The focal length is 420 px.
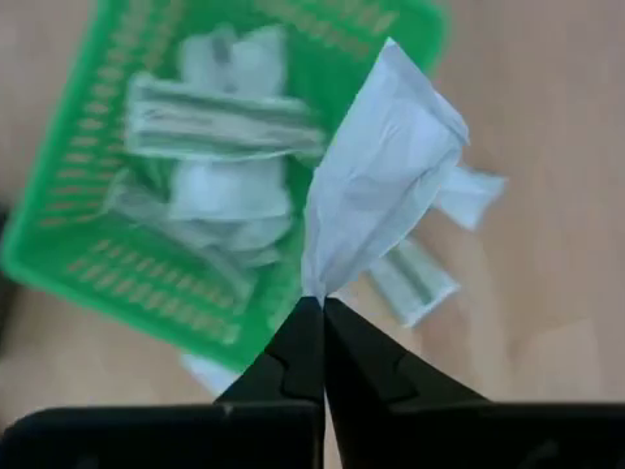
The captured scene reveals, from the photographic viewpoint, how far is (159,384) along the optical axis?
21.4 cm

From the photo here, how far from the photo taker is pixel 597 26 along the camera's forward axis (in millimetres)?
212

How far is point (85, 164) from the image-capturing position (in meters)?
0.162

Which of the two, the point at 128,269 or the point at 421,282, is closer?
the point at 128,269

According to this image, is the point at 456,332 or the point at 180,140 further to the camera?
the point at 456,332

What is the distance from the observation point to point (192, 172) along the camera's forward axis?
0.544 feet

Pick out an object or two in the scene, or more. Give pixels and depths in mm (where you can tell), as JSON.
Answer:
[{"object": "green bin", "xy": [119, 223], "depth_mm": 195}, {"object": "white wrapped packet", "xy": [387, 155]}]

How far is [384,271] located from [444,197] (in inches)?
1.84

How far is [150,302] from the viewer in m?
0.164

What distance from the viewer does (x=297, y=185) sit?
0.199 m

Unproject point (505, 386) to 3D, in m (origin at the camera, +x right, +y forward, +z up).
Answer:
(0.105, 0.237, -0.083)

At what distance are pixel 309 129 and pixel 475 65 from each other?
89mm

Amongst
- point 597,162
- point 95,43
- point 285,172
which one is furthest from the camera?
point 597,162

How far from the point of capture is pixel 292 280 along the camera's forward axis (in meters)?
0.179

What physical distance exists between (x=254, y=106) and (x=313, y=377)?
0.436 feet

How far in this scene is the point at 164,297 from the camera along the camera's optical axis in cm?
17.2

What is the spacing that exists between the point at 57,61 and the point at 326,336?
18.5cm

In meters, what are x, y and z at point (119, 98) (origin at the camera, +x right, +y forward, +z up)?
(-0.078, 0.165, 0.055)
